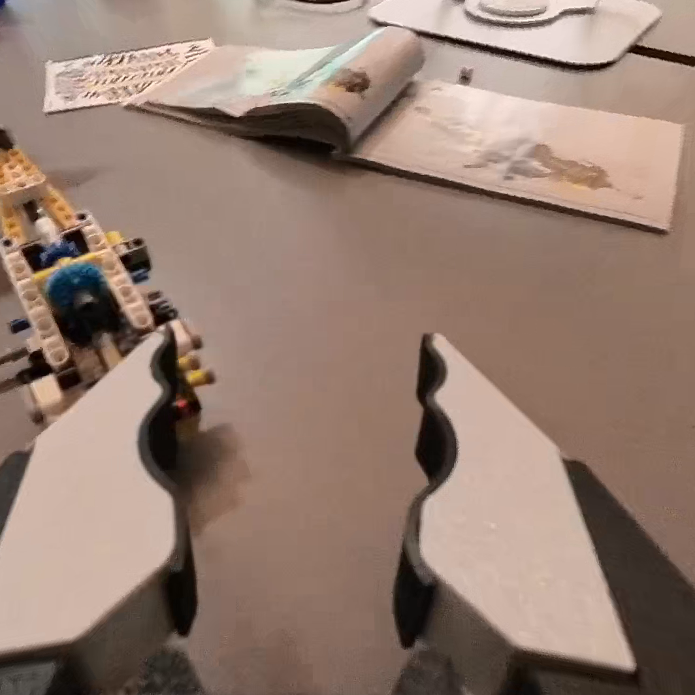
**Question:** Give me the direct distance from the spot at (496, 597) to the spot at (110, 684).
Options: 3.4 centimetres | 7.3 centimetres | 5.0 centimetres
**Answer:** 5.0 centimetres

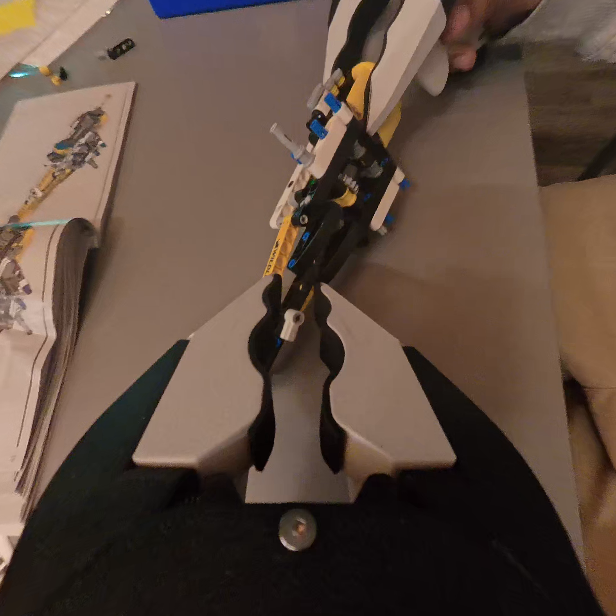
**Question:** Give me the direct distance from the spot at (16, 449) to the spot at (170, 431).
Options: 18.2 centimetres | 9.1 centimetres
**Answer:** 18.2 centimetres

